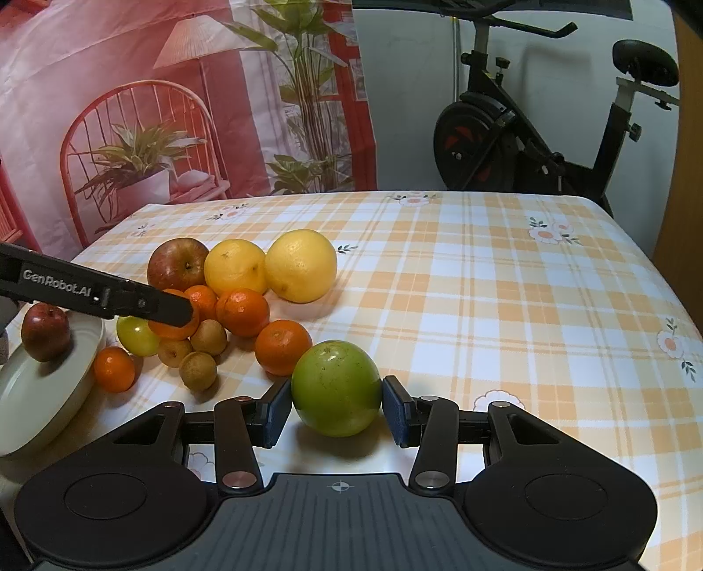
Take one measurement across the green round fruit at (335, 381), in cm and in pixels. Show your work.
Real span ≈ 4.2 cm
Endpoints: (332, 340), (340, 437)
Apparent span = √((340 - 332)² + (437 - 340)²) = 97 px
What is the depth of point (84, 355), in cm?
24.9
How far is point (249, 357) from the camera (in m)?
0.226
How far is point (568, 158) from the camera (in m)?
0.946
